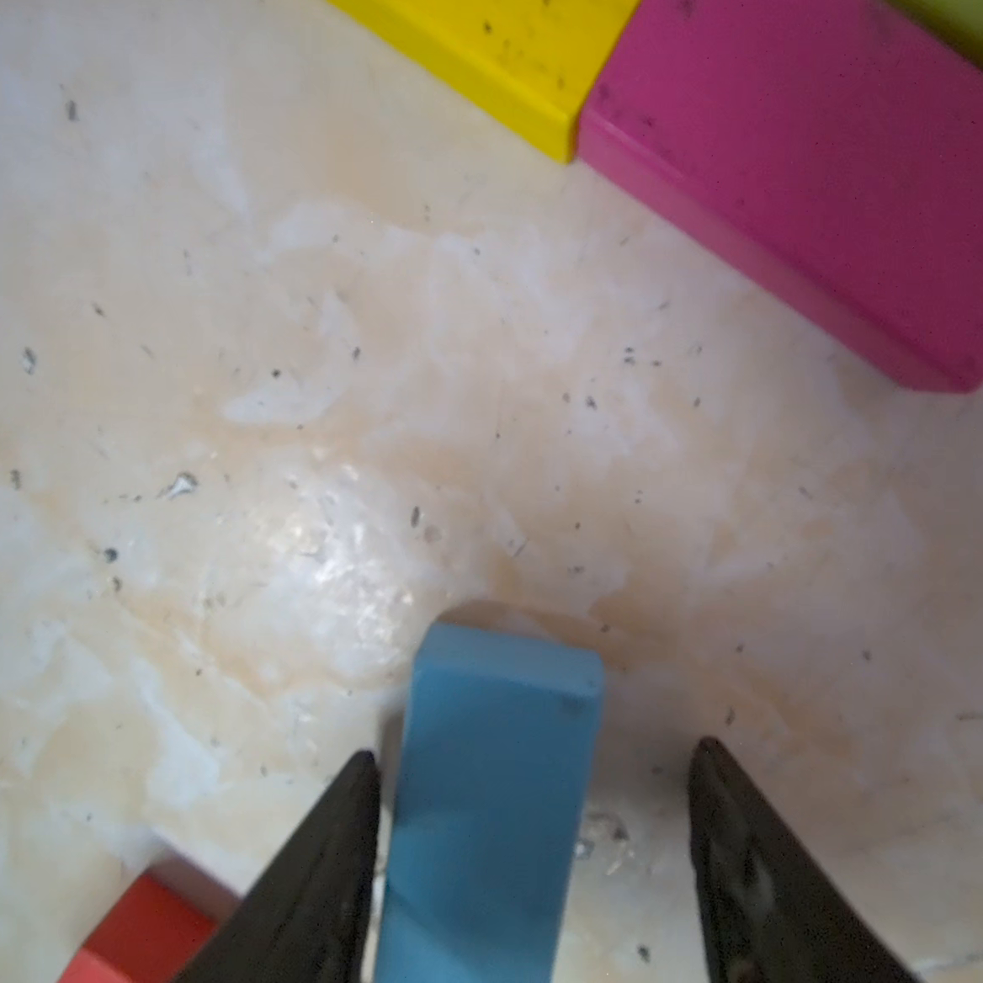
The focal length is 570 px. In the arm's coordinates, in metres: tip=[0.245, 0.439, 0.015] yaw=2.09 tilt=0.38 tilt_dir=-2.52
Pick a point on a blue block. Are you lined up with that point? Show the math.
Blue block: pixel (493, 794)
Where the gripper would land: (520, 795)
Gap right in the picture ≈ -0.004 m
Gap up in the picture ≈ 0.007 m
Picture right, in the arm's axes = (cos(yaw), sin(yaw)) = (cos(2.09), sin(2.09)) = (-0.496, 0.868)
Picture up, in the arm's axes = (-sin(yaw), cos(yaw)) = (-0.868, -0.496)
Move = gap right × picture right + gap up × picture up = -0.004 × (-0.496, 0.868) + 0.007 × (-0.868, -0.496) = (-0.004, -0.007) m
Goal = tip + move = (0.245, 0.439) + (-0.004, -0.007) = (0.241, 0.432) m
Distance to move = √((-0.004)² + (-0.007)²) = 0.008 m
Lined up (within 0.02 m)? 0.008 < 0.02, so yes
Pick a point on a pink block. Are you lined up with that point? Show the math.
Pink block: pixel (842, 173)
Where the gripper would land: (520, 795)
Gap right in the picture ≈ 0.039 m
Gap up in the picture ≈ 0.086 m
Picture right, in the arm's axes = (cos(yaw), sin(yaw)) = (cos(2.09), sin(2.09)) = (-0.496, 0.868)
Picture up, in the arm's axes = (-sin(yaw), cos(yaw)) = (-0.868, -0.496)
Move = gap right × picture right + gap up × picture up = 0.039 × (-0.496, 0.868) + 0.086 × (-0.868, -0.496) = (-0.094, -0.009) m
Goal = tip + move = (0.245, 0.439) + (-0.094, -0.009) = (0.151, 0.430) m
Distance to move = √((-0.094)² + (-0.009)²) = 0.094 m
Lined up (within 0.02 m)? 0.094 ≥ 0.02, so no
